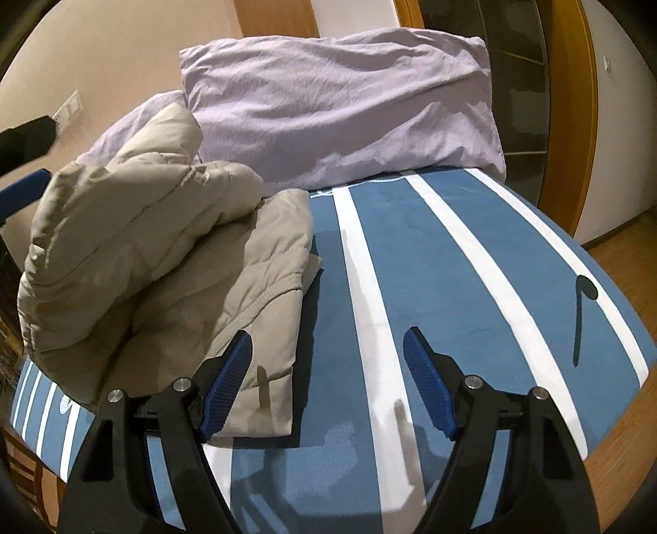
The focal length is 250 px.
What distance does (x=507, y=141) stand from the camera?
855mm

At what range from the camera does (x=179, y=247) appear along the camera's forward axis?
17.2cm

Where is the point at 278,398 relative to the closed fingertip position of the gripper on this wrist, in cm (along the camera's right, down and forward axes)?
(-3.0, 4.1, 0.4)

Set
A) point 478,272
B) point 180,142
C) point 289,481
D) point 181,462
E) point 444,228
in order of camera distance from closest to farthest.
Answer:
1. point 181,462
2. point 289,481
3. point 180,142
4. point 478,272
5. point 444,228

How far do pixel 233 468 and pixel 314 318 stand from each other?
0.501 ft

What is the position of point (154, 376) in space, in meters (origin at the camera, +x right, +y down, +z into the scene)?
(-0.129, 0.081, 0.143)

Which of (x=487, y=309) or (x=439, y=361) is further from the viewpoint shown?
(x=487, y=309)

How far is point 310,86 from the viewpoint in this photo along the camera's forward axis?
34.9cm

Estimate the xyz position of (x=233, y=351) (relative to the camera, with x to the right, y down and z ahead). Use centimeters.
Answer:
(-3.8, 3.4, 9.3)

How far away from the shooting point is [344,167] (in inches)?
16.24

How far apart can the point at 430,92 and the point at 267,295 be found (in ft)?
1.536

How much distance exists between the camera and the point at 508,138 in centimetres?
84.3

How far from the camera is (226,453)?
0.145 meters

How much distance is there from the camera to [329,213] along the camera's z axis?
1.223ft

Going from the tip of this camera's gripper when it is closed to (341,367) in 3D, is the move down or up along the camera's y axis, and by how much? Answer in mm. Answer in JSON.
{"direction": "down", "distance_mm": 43}

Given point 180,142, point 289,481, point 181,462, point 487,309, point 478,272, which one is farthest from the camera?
point 478,272

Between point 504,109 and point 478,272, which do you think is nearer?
point 478,272

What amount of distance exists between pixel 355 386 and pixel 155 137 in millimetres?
250

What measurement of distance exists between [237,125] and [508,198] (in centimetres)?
46.8

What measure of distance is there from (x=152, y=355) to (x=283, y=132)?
370 mm

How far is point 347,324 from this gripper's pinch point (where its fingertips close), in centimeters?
9.3

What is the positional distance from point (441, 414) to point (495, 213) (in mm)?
331

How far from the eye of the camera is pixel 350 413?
15.9 cm

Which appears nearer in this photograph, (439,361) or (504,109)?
(439,361)

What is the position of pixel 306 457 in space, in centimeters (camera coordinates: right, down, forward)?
(-1.4, 13.1, 13.9)

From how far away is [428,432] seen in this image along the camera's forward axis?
0.442 ft

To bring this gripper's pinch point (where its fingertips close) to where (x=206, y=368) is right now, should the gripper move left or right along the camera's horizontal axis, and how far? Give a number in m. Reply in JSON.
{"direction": "left", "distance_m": 0.046}
